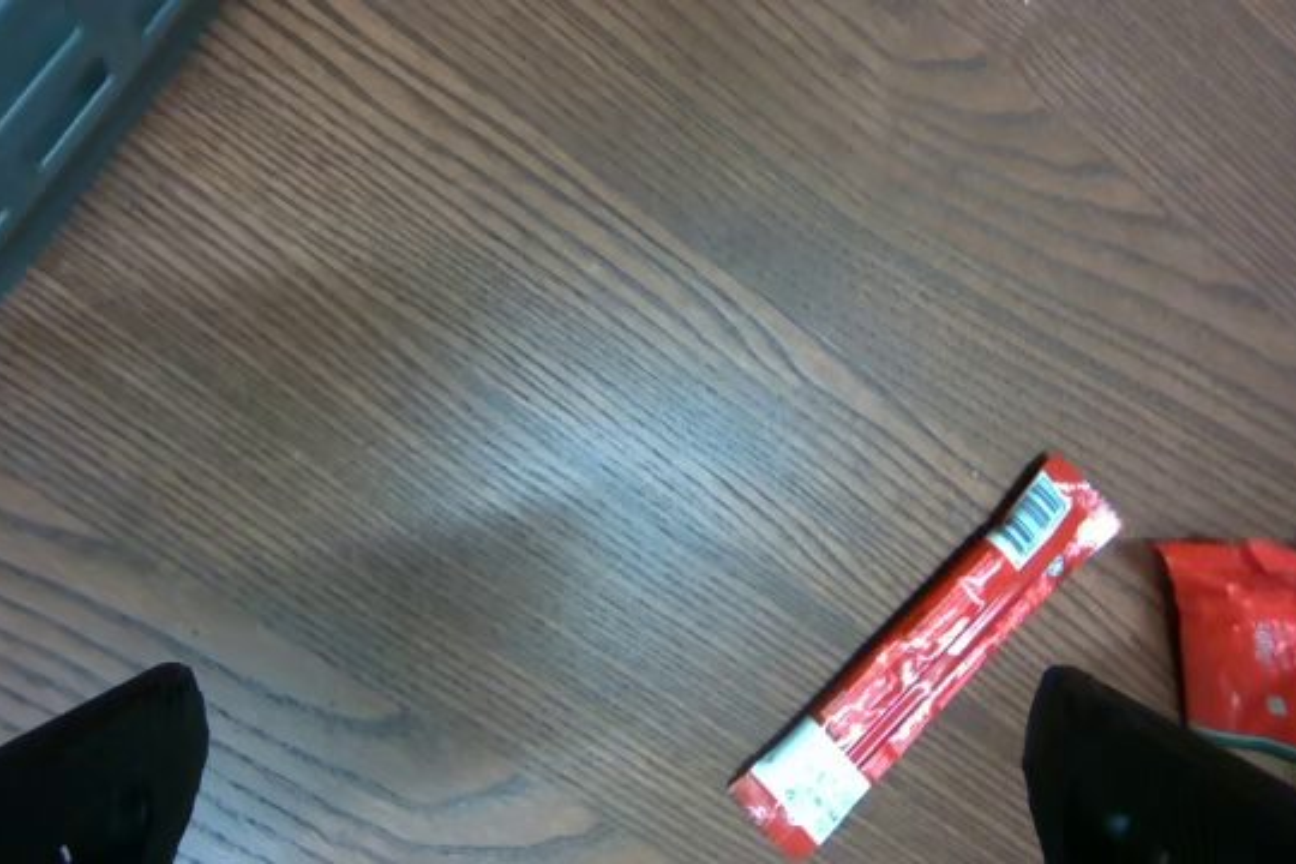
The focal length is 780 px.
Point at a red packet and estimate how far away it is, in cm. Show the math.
Pixel: (807, 781)
Opposite edges: (894, 627), (958, 689)
Size in pixels = √((958 − 894)² + (689 − 627)²) = 89 px
Physical size ≈ 2.8 cm
Distance from the camera = focal length × physical size / size in pixels = 780 × 2.8 / 89 = 24.5 cm
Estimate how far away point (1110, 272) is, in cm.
27.6
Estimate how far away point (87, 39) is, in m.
0.146
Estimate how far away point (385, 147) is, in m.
0.221
